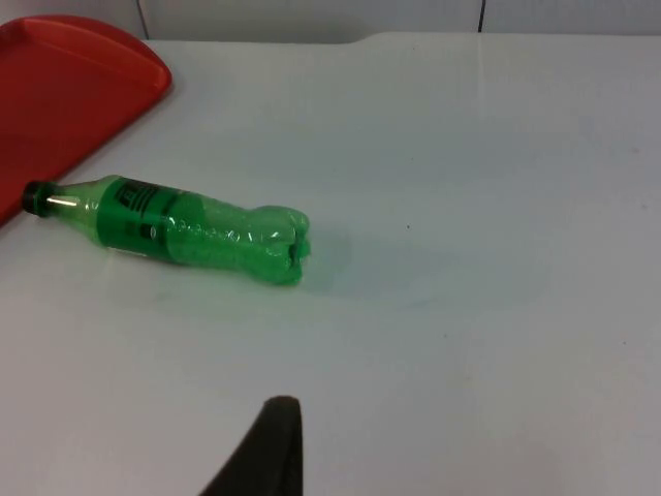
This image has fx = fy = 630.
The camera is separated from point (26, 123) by 63.6 cm.
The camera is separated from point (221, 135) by 61.9 cm.
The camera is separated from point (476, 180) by 56.2 cm.
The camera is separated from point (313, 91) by 66.2 cm.
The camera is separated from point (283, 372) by 44.1 cm.
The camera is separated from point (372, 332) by 46.1 cm.
